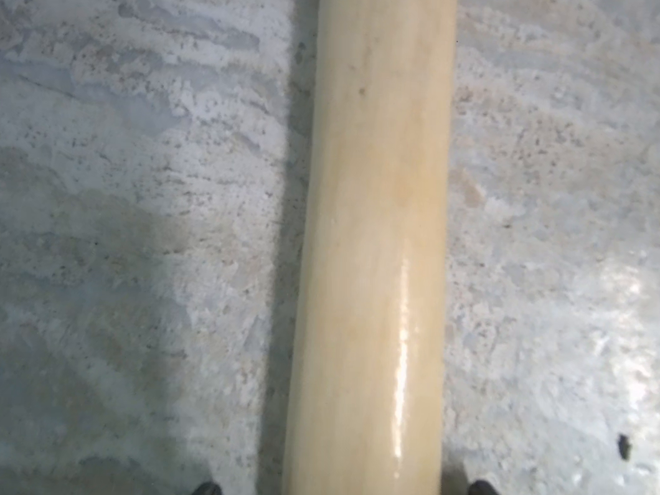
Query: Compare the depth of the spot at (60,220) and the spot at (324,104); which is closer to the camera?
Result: The spot at (324,104)
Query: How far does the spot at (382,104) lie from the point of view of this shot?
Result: 9.0 centimetres
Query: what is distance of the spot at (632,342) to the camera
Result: 9.9 centimetres
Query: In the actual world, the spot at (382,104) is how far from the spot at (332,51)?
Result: 1.8 centimetres
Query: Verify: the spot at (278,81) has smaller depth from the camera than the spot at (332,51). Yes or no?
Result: No
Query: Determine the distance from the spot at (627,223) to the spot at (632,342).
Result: 2.8 centimetres
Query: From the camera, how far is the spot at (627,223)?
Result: 10.3 centimetres
